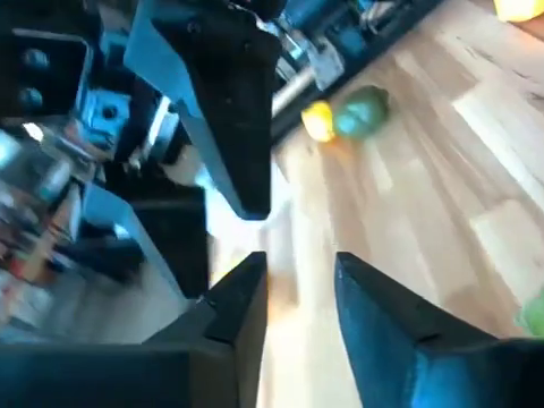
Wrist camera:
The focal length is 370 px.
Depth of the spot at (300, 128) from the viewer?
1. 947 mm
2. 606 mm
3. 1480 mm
2. 606 mm
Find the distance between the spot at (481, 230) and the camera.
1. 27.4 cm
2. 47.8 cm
1. 27.4 cm
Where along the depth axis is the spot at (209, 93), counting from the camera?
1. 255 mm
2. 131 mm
2. 131 mm
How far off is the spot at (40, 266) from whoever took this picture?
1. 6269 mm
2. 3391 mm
2. 3391 mm
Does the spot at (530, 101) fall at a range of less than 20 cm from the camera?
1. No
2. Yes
1. No
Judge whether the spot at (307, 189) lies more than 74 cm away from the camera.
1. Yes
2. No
2. No
